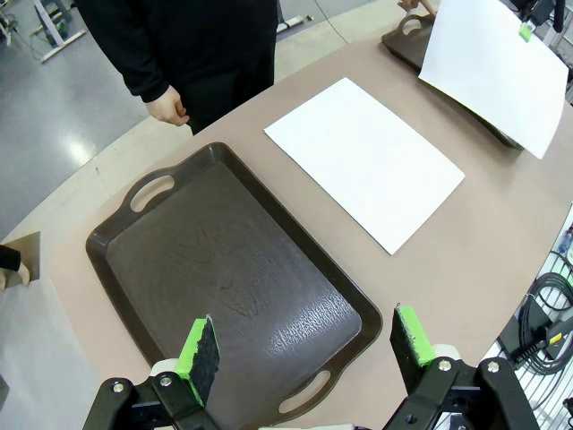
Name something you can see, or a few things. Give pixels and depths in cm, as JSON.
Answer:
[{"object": "tray", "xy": [224, 270], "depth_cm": 45.5}]

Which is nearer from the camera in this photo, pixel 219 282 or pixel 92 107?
pixel 219 282

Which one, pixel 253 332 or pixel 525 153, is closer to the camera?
pixel 253 332

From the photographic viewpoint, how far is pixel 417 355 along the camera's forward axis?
99 mm

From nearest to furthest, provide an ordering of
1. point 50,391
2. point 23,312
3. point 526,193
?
1. point 526,193
2. point 50,391
3. point 23,312

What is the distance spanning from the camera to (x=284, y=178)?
513 mm

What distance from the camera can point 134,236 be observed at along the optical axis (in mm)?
479

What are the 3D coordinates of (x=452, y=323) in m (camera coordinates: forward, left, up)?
(0.415, -0.249, -0.158)

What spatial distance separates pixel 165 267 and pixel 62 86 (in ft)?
7.900

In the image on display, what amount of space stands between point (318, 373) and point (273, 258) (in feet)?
0.568

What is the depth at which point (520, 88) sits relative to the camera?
0.396 metres

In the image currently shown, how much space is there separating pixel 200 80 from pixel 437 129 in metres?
0.534

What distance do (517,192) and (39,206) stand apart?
2.155 meters

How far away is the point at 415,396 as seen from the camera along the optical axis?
3.00 inches

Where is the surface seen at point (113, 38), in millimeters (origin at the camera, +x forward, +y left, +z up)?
(481, 320, 334)

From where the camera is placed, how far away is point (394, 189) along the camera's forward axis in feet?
1.644

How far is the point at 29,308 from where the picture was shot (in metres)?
1.292

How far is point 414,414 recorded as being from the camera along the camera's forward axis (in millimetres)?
70
